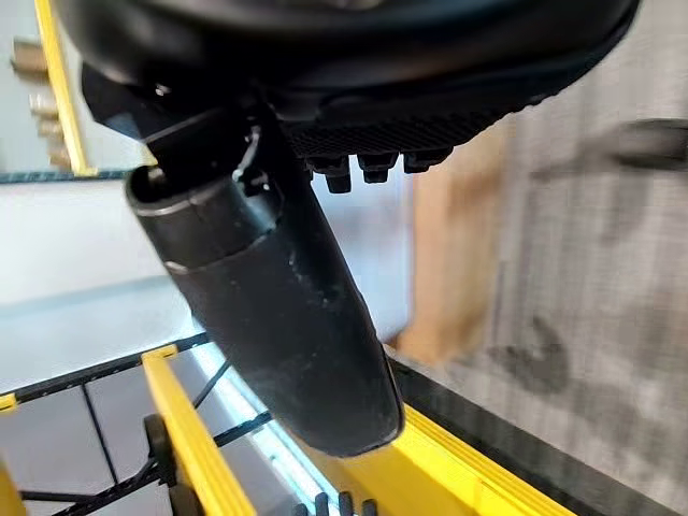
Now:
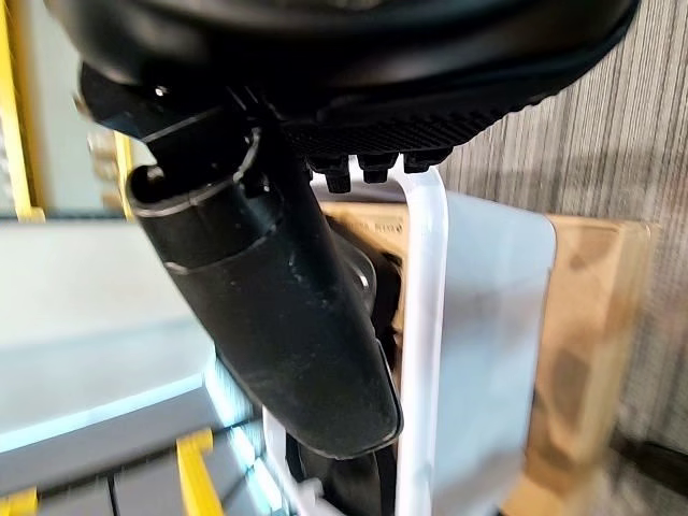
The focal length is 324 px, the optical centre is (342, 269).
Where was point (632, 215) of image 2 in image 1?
hidden
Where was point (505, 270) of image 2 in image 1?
hidden
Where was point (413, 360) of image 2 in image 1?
hidden
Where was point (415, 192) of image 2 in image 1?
hidden
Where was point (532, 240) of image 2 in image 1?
hidden
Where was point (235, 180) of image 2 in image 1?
on the gripper
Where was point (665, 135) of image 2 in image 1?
hidden
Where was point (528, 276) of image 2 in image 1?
hidden
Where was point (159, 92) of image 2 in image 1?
on the gripper
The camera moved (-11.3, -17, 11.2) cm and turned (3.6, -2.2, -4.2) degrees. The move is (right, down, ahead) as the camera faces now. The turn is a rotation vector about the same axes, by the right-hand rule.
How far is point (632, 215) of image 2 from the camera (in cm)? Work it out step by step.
Match in image 1: hidden, so can't triangulate
Estimated depth ≈ 52.9 cm
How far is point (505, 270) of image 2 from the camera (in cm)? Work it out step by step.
Match in image 1: hidden, so can't triangulate
Estimated depth ≈ 40.3 cm
